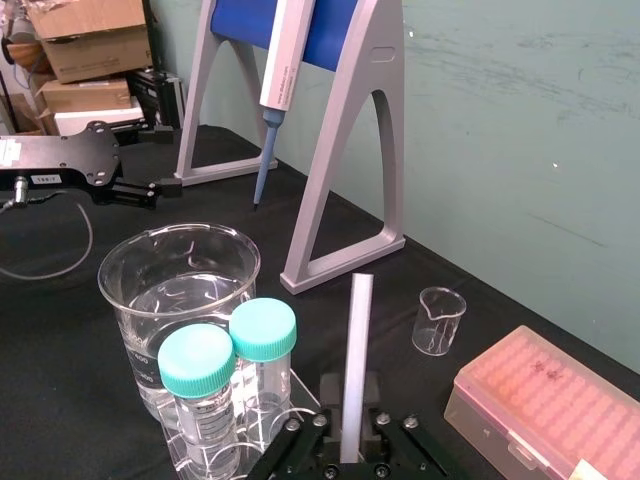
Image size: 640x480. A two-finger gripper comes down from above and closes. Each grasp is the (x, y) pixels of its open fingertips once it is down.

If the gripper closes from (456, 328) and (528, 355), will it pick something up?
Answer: No

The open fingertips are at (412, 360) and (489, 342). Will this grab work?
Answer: No

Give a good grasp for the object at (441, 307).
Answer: [[401, 314], [468, 338]]

